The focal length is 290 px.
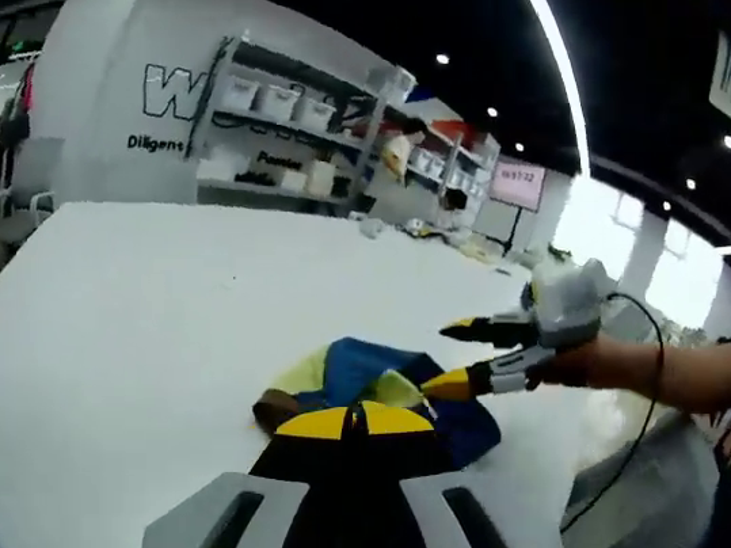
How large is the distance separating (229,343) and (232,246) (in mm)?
368

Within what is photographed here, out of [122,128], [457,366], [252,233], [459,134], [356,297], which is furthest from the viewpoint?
[459,134]

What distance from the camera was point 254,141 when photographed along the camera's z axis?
7.889ft

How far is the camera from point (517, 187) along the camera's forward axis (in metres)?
1.97

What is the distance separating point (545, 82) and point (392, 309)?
13.148 ft

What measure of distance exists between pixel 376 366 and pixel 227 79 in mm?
2157

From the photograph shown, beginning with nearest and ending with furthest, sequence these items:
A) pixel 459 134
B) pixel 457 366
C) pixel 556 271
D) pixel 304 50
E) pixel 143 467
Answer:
pixel 143 467
pixel 556 271
pixel 457 366
pixel 304 50
pixel 459 134

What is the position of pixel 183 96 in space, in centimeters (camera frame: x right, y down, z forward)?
(-151.6, -152.4, 173.9)

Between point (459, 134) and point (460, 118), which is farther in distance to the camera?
point (460, 118)

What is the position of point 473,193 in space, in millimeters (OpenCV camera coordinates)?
(1805, -1328, 4402)

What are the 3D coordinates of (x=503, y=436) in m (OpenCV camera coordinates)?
(0.174, 0.198, 0.285)

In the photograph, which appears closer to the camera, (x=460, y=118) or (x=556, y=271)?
(x=556, y=271)

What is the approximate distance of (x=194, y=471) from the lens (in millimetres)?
154

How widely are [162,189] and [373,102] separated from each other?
8.175 ft

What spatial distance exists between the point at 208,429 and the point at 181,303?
0.734 ft

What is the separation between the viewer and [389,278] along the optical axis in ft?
2.39

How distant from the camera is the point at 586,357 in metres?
0.20

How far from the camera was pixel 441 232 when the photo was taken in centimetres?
150.5

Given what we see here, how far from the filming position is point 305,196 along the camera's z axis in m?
2.37

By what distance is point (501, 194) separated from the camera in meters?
2.15

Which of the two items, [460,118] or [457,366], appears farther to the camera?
[460,118]

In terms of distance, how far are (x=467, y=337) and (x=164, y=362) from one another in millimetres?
344

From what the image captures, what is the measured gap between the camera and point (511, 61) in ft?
8.21
